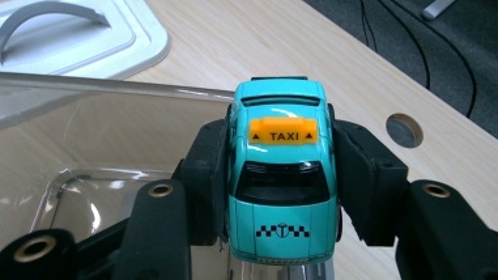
From the camera's view, to reach the teal toy taxi, which way must the box at pixel (77,162) travel horizontally?
A) right B) left
A
Is the box at pixel (77,162) supposed to come closer to the camera or go farther from the camera to get to the teal toy taxi?
A) farther B) closer
B
With fingers that open to 2 in, is the teal toy taxi narrow enough for the gripper to close around it?
A) Yes B) No
A
